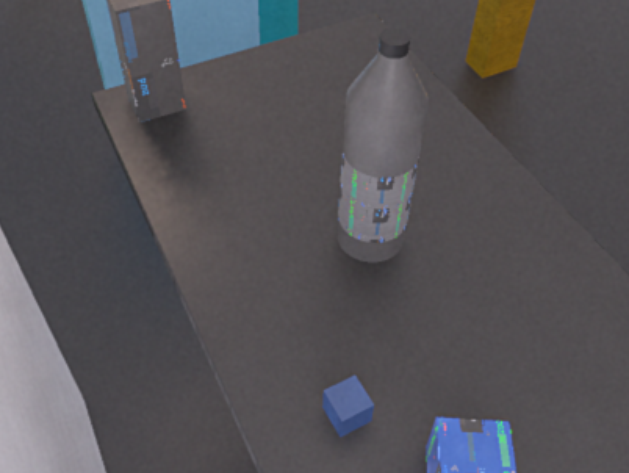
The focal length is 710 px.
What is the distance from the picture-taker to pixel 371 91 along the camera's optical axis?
0.720 meters

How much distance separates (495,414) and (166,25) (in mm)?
648

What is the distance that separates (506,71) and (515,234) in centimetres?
179.8

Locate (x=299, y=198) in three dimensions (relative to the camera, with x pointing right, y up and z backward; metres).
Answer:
(-0.020, 0.053, -0.975)

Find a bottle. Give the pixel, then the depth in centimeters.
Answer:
(380, 151), 75.6 centimeters

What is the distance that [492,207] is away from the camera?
0.971 meters

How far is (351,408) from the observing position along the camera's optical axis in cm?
74.3

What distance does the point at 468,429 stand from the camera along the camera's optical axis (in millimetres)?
694

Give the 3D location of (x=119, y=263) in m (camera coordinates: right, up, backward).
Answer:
(-0.549, -0.076, -2.003)

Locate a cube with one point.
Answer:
(348, 406)

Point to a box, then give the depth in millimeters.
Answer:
[146,46], 970 millimeters

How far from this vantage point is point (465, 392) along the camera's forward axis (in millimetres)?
800

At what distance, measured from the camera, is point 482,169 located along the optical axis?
1.015m

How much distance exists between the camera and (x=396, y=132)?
0.735m

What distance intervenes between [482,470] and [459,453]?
2.5 centimetres

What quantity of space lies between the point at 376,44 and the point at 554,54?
169.4 cm

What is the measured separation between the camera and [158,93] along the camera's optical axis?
1039 mm
